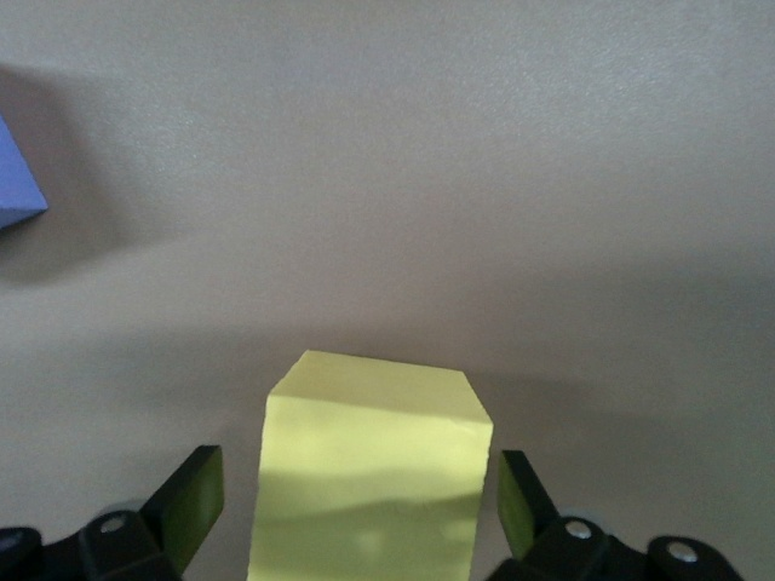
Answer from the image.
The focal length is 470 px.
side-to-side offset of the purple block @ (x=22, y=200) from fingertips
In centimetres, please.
left 12.0
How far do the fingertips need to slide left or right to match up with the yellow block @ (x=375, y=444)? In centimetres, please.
right 0.6
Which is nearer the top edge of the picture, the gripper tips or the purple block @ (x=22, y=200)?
the purple block @ (x=22, y=200)
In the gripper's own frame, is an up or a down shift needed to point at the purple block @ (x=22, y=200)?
up
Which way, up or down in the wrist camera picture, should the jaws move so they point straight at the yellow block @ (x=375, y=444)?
up
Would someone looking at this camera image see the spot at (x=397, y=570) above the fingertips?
no
